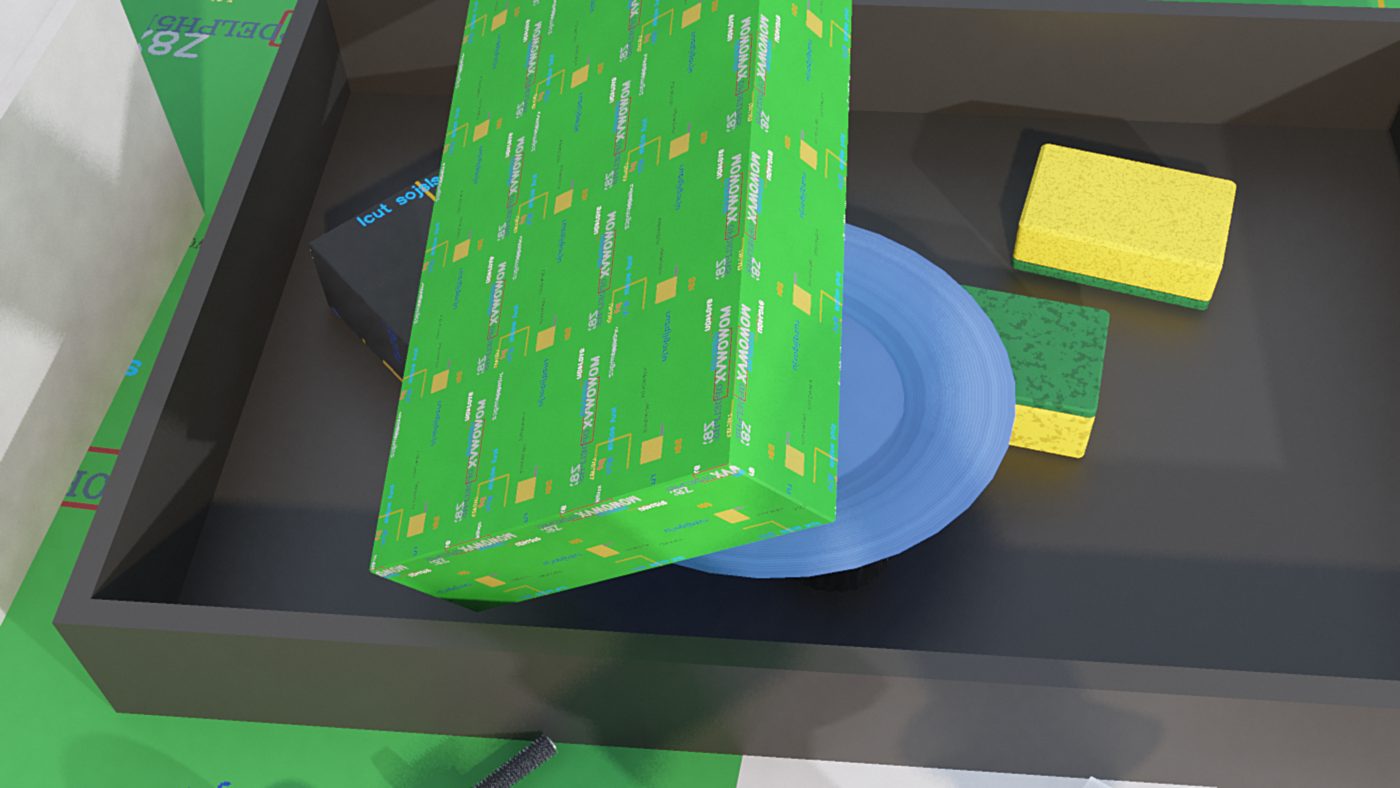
deeper object, the spot at <423, 393> vs the sponge located at <1125, 226> - the sponge located at <1125, 226>
distance camera to the spot at <214, 452> - 0.70 m
range to the spot at <887, 222> - 0.80 m
the spot at <37, 203> camera range - 0.66 m
